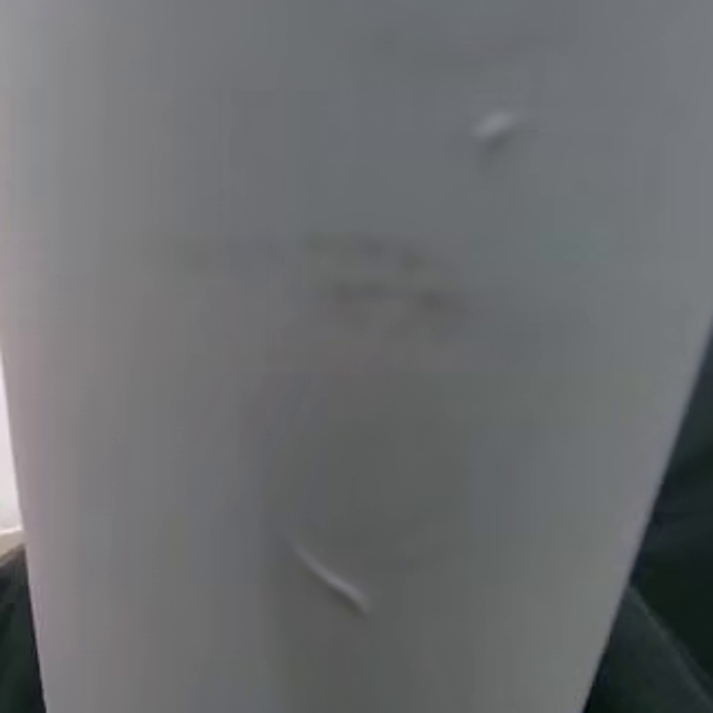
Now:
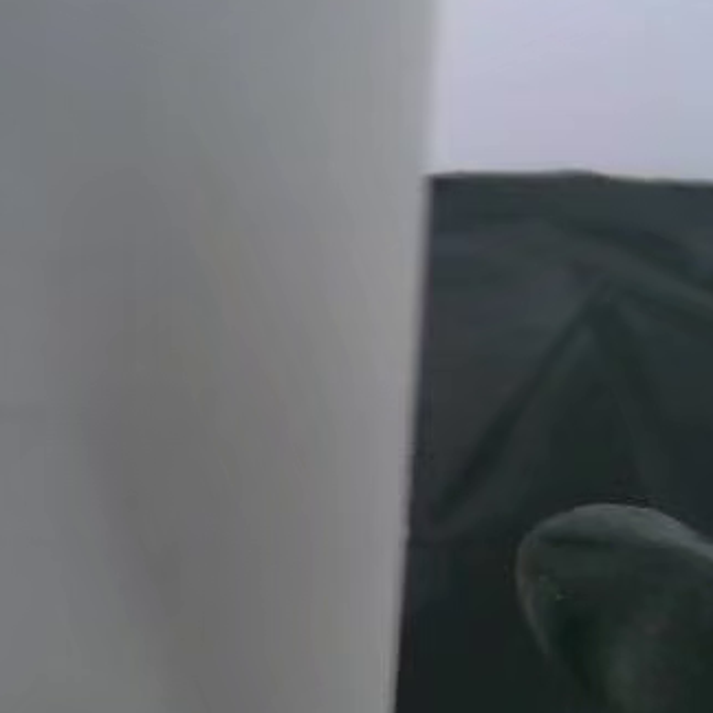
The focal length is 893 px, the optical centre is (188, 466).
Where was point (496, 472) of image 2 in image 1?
out of view
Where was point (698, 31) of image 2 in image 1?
out of view
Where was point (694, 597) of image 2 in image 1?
on the gripper
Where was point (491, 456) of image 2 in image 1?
out of view
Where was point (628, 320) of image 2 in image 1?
out of view
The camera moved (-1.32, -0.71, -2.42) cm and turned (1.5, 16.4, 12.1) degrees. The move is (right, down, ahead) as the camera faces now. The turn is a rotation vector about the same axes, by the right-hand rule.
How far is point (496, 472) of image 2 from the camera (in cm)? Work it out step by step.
In image 1: out of view, so can't triangulate
Estimated depth ≈ 27.9 cm
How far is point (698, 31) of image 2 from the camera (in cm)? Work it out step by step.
In image 1: out of view, so can't triangulate
Estimated depth ≈ 42.0 cm
